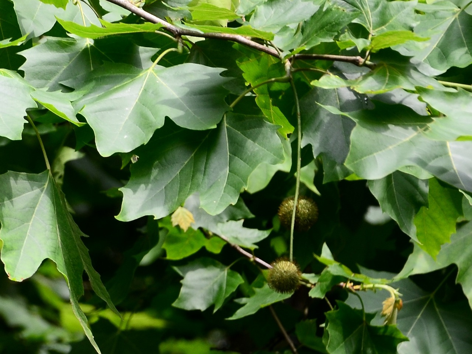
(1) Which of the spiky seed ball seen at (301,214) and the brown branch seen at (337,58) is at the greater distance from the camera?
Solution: The spiky seed ball.
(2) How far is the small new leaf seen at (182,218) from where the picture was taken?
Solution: Approximately 65.3 cm.
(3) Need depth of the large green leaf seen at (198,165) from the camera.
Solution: Approximately 47.7 cm.
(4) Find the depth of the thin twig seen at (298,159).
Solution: Approximately 48.0 cm.
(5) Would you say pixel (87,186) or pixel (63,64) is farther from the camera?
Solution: Pixel (87,186).
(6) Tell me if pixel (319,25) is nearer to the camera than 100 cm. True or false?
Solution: True.
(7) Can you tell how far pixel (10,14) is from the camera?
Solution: Approximately 52.5 cm.
